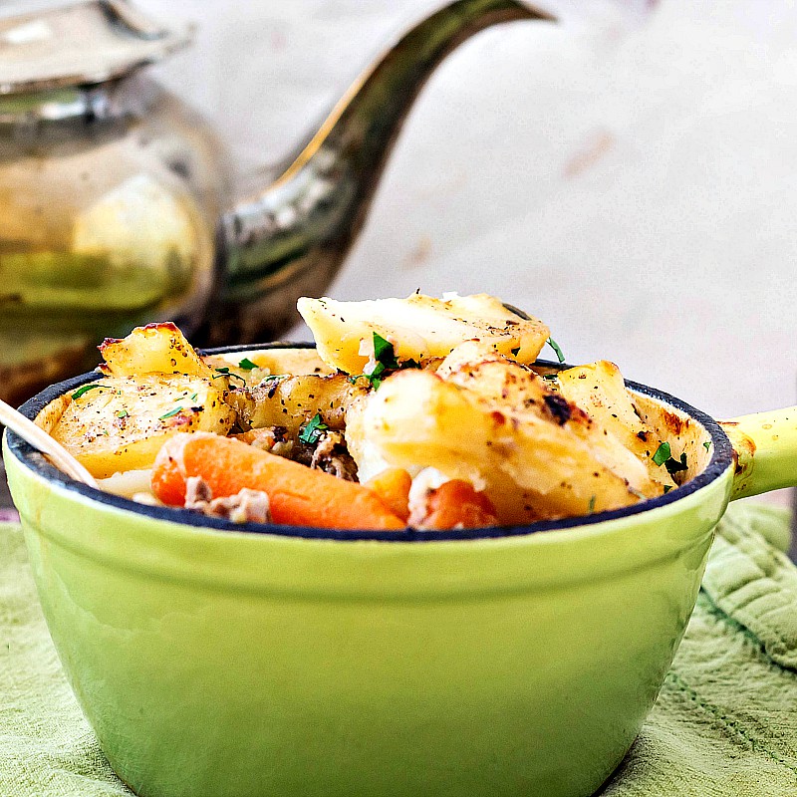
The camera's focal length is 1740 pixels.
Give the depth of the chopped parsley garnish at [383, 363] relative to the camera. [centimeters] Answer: 35.7 cm
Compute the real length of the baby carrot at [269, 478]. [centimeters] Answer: 4.7 cm
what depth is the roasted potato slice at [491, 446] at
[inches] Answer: 12.2 in
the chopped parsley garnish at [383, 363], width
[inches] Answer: 0.4 in
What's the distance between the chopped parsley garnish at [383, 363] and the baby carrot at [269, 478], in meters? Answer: 0.045 m
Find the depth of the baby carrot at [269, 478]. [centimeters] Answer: 32.3 cm
